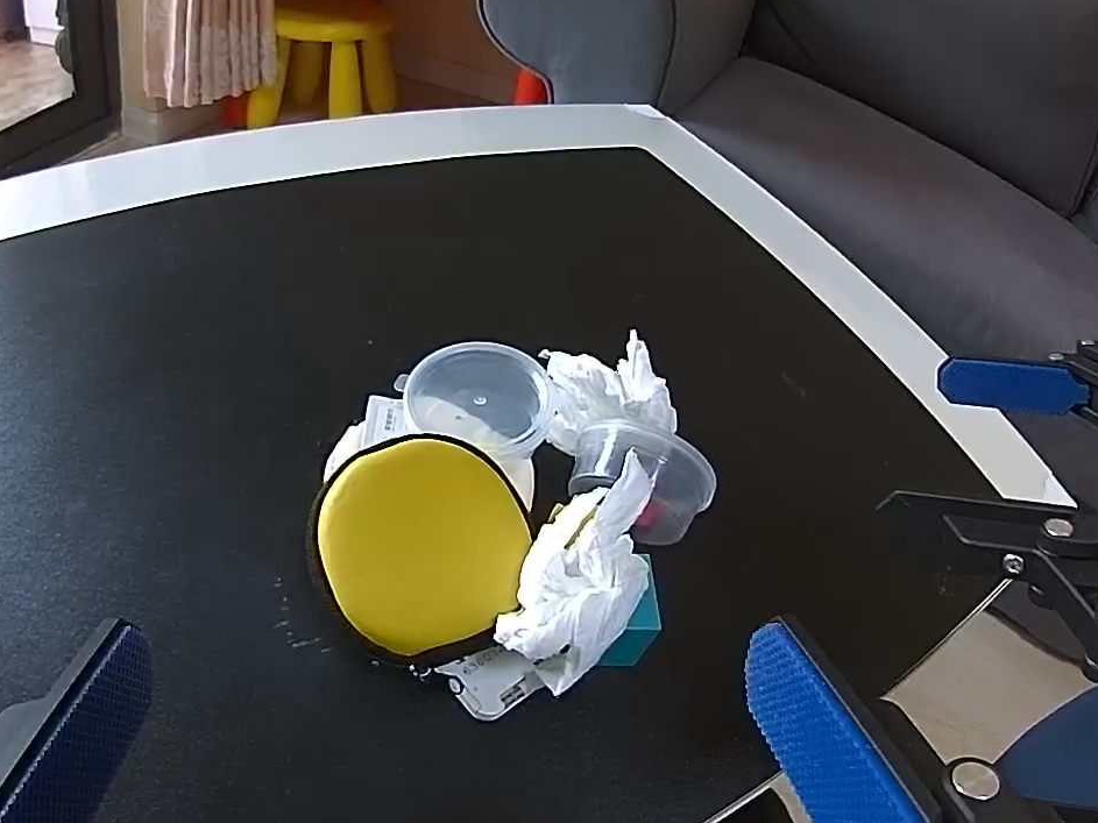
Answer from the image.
Width across the yellow round pouch, please. (in m) Number only.

0.072

Depth to the white tissue at [581, 574], please. (in m) Number only.

0.212

